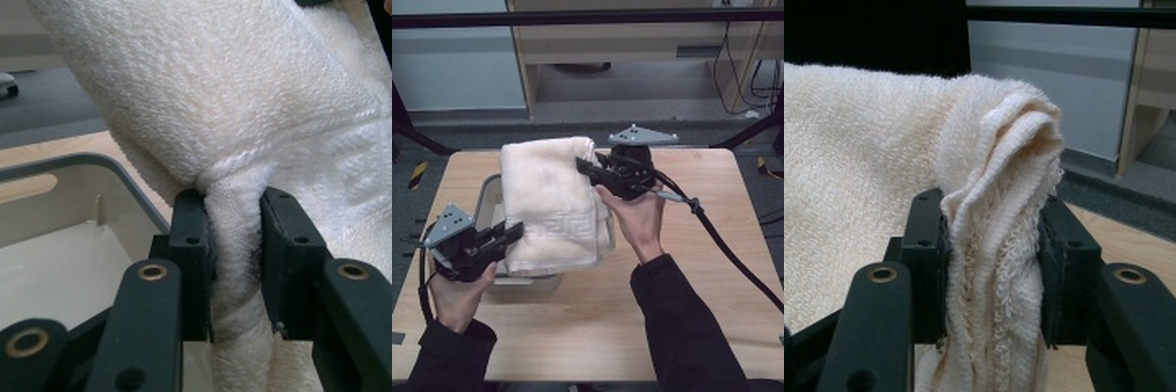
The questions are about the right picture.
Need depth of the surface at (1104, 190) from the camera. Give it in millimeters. 1450mm or so.
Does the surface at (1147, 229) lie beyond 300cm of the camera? No.
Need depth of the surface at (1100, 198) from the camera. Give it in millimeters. I'd estimate 1418mm.
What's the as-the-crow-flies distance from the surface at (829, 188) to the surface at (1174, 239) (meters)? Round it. Estimated: 1.31m.
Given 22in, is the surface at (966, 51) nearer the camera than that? No.
